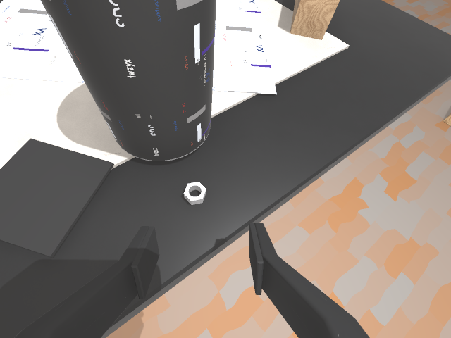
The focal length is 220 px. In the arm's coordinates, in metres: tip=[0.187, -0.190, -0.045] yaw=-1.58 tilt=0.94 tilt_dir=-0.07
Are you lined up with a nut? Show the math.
Nut: at (192, 188)
Spot straight below the gripper: (203, 252)
Gap right in the picture ≈ -0.008 m
Gap up in the picture ≈ 0.041 m
Picture right, in the arm's axes = (cos(yaw), sin(yaw)) = (cos(-1.58), sin(-1.58)) = (-0.009, -1.000)
Picture up, in the arm's axes = (-sin(yaw), cos(yaw)) = (1.000, -0.009)
Move = gap right * picture right + gap up * picture up = -0.008 * (-0.009, -1.000) + 0.041 * (1.000, -0.009) = (0.041, 0.008) m
Goal = tip + move = (0.187, -0.190) + (0.041, 0.008) = (0.228, -0.182) m
Length of the move = sqrt(0.041^2 + 0.008^2) = 0.042 m
Lined up (within 0.02 m)? 0.042 >= 0.02, so no
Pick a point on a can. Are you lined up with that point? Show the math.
Can: at (144, 68)
Spot straight below the gripper: (203, 252)
Gap right in the picture ≈ -0.027 m
Gap up in the picture ≈ 0.060 m
Picture right, in the arm's axes = (cos(yaw), sin(yaw)) = (cos(-1.58), sin(-1.58)) = (-0.009, -1.000)
Picture up, in the arm's axes = (-sin(yaw), cos(yaw)) = (1.000, -0.009)
Move = gap right * picture right + gap up * picture up = -0.027 * (-0.009, -1.000) + 0.060 * (1.000, -0.009) = (0.060, 0.026) m
Goal = tip + move = (0.187, -0.190) + (0.060, 0.026) = (0.247, -0.164) m
Length of the move = sqrt(0.060^2 + 0.026^2) = 0.065 m
Lined up (within 0.02 m)? 0.065 >= 0.02, so no
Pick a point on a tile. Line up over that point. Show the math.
Tile: at (46, 194)
Spot straight below the gripper: (203, 252)
Gap right in the picture ≈ -0.097 m
Gap up in the picture ≈ 0.034 m
Picture right, in the arm's axes = (cos(yaw), sin(yaw)) = (cos(-1.58), sin(-1.58)) = (-0.009, -1.000)
Picture up, in the arm's axes = (-sin(yaw), cos(yaw)) = (1.000, -0.009)
Move = gap right * picture right + gap up * picture up = -0.097 * (-0.009, -1.000) + 0.034 * (1.000, -0.009) = (0.035, 0.097) m
Goal = tip + move = (0.187, -0.190) + (0.035, 0.097) = (0.222, -0.093) m
Length of the move = sqrt(0.035^2 + 0.097^2) = 0.103 m
Lined up to begin with (within 0.02 m)? 0.103 >= 0.02, so no
